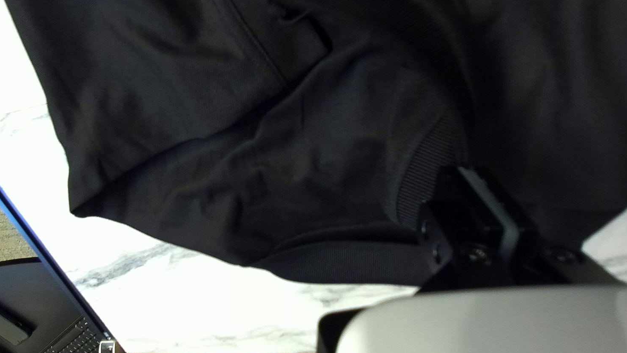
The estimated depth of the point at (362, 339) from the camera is 0.072 meters.
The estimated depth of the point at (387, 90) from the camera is 0.239 meters.
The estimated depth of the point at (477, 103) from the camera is 0.227 meters.
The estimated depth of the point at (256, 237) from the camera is 0.291 meters.
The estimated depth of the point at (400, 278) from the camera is 0.287 meters.
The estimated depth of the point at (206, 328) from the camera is 0.397 meters.
